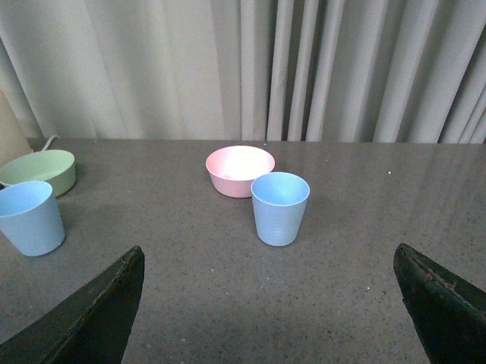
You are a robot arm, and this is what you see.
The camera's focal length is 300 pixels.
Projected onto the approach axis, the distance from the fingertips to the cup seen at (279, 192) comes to 12in.
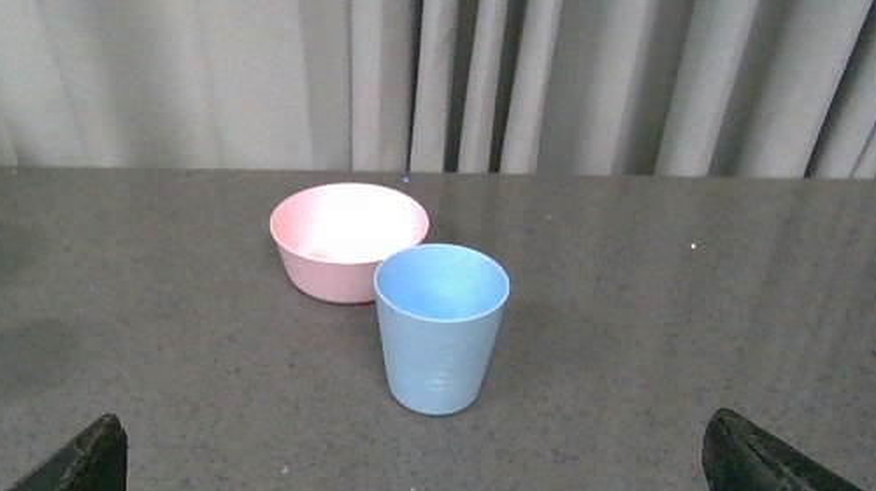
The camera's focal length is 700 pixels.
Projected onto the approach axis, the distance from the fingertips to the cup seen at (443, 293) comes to 12in.
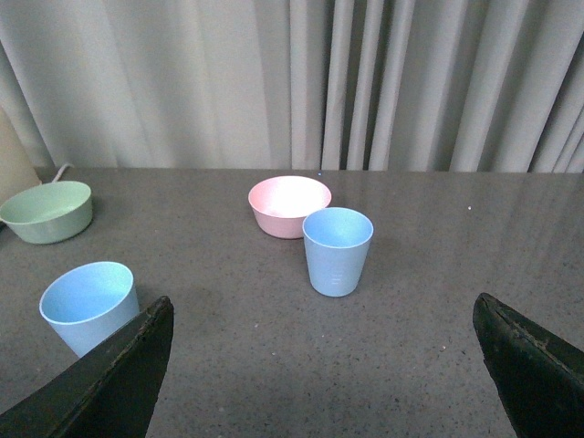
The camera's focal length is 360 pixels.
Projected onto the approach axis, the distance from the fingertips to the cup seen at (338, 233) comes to 12in.
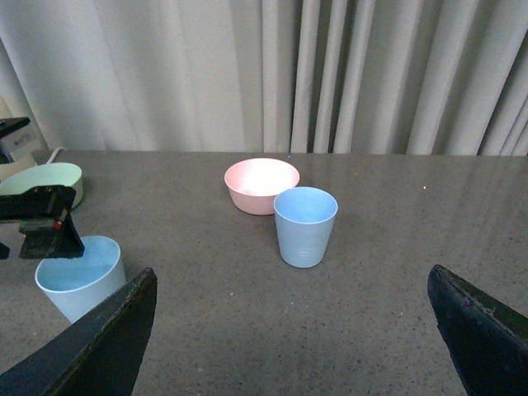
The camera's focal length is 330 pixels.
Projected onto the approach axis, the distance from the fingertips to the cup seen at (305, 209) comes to 12in.
